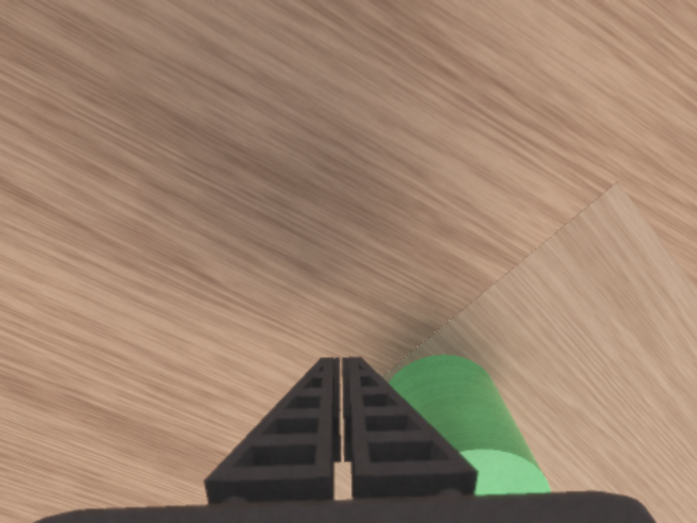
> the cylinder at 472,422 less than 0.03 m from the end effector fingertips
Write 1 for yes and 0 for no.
0
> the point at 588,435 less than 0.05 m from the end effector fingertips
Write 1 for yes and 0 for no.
0
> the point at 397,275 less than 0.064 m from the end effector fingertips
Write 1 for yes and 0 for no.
1
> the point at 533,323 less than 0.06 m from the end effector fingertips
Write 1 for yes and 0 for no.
0
